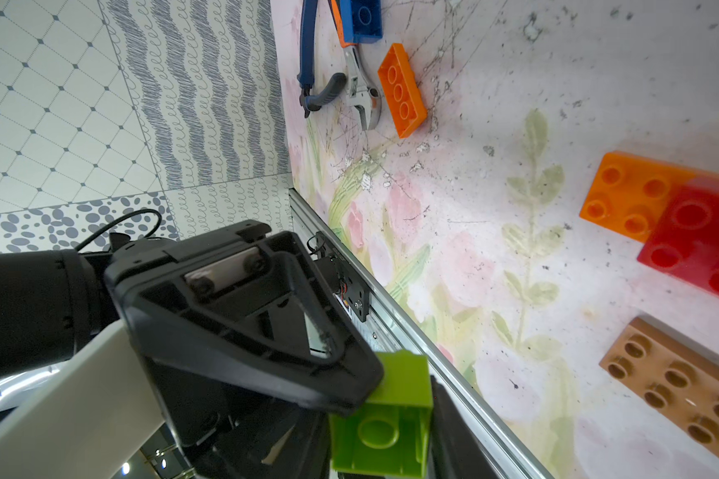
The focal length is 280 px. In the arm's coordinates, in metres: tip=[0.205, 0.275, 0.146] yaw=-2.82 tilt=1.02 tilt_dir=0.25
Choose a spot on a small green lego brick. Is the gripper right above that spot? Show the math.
Small green lego brick: at (381, 428)
Spot straight below the gripper: (376, 400)
Offset right in the picture ≈ 0.007 m
Offset up in the picture ≈ 0.000 m
Picture right, in the arm's axes = (cos(yaw), sin(yaw)) = (cos(-2.82), sin(-2.82)) = (-0.949, -0.316)
Picture up, in the arm's axes = (-sin(yaw), cos(yaw)) = (0.316, -0.949)
Move = offset right × picture right + offset up × picture up = 0.007 × (-0.949, -0.316) + 0.000 × (0.316, -0.949) = (-0.007, -0.002) m
Target = tip + move = (0.205, 0.275) + (-0.007, -0.002) = (0.198, 0.273) m
Distance to move = √((-0.007)² + (-0.002)²) = 0.007 m
Lined up (within 0.02 m)? 0.007 < 0.02, so yes
